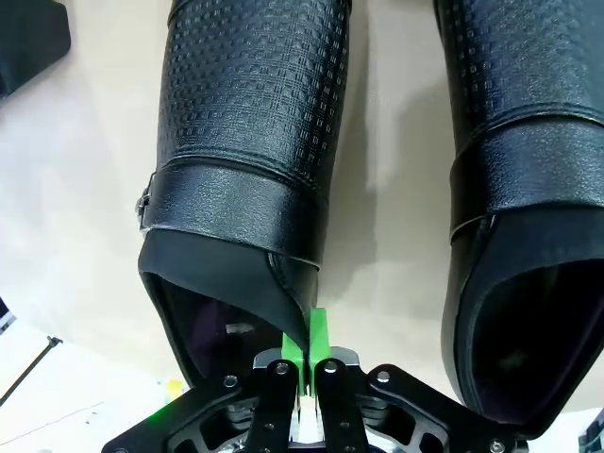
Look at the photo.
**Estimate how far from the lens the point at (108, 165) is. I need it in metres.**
Around 0.226 metres.

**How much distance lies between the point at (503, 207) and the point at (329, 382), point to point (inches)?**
Around 2.7 inches.

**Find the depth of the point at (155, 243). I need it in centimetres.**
Around 10.1 centimetres.

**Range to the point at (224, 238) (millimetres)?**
Around 96 millimetres.

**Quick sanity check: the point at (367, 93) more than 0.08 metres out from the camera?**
Yes.

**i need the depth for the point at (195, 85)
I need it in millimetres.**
Around 110 millimetres.

